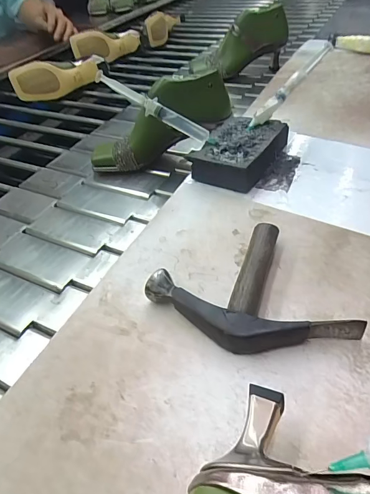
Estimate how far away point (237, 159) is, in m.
0.455
